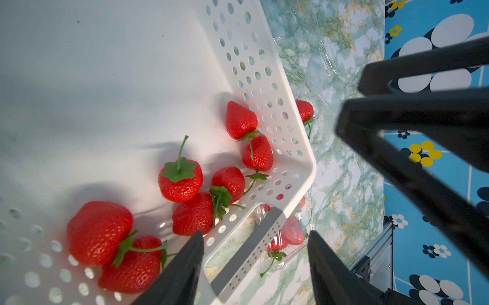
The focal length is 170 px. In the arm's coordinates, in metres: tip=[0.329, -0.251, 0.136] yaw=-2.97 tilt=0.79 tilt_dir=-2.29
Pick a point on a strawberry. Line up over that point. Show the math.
Strawberry: pixel (99, 227)
Spot straight below the gripper: (194, 198)
Error right in the image ≈ -0.071 m
Error up in the image ≈ -0.009 m
Image right, in the arm's axes = (cos(yaw), sin(yaw)) = (cos(-2.97), sin(-2.97)) = (-0.985, -0.171)
Image up, in the arm's axes = (-sin(yaw), cos(yaw)) = (0.171, -0.985)
Move = error right · image right + error up · image up = -0.071 · (-0.985, -0.171) + (-0.009) · (0.171, -0.985) = (0.068, 0.021) m
Target = tip + move = (0.329, -0.251) + (0.068, 0.021) = (0.397, -0.230) m
Length of the move = √(0.068² + 0.021²) = 0.071 m
Lined up to begin with (within 0.02 m)? 0.071 ≥ 0.02, so no
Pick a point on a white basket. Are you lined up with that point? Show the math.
White basket: pixel (118, 78)
Spot straight below the gripper: (194, 198)
Error right in the image ≈ -0.059 m
Error up in the image ≈ 0.105 m
Image right, in the arm's axes = (cos(yaw), sin(yaw)) = (cos(-2.97), sin(-2.97)) = (-0.985, -0.171)
Image up, in the arm's axes = (-sin(yaw), cos(yaw)) = (0.171, -0.985)
Move = error right · image right + error up · image up = -0.059 · (-0.985, -0.171) + 0.105 · (0.171, -0.985) = (0.076, -0.093) m
Target = tip + move = (0.329, -0.251) + (0.076, -0.093) = (0.405, -0.344) m
Length of the move = √(0.076² + (-0.093)²) = 0.120 m
Lined up (within 0.02 m)? 0.120 ≥ 0.02, so no
